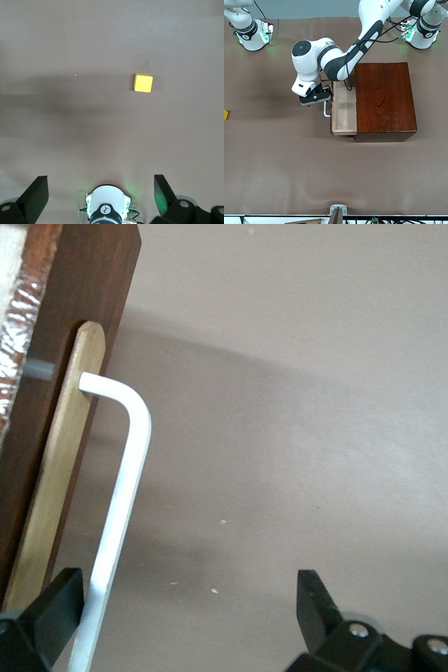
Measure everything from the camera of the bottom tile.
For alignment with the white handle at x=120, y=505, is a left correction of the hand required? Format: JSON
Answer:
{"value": true}
